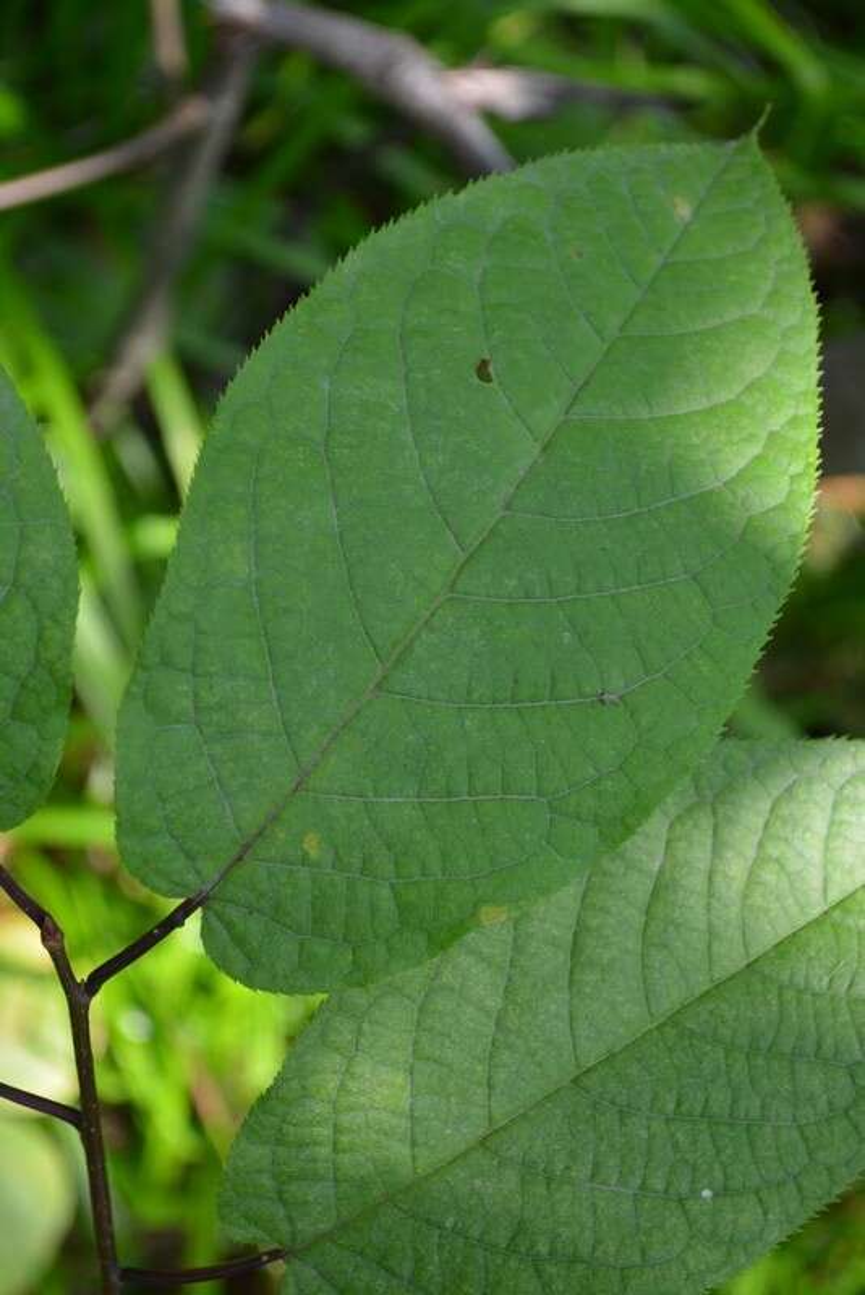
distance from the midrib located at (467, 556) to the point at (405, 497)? 1 cm
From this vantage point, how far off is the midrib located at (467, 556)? 22 cm
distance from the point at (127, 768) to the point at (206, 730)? 1 cm
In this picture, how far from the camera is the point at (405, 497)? 22 cm
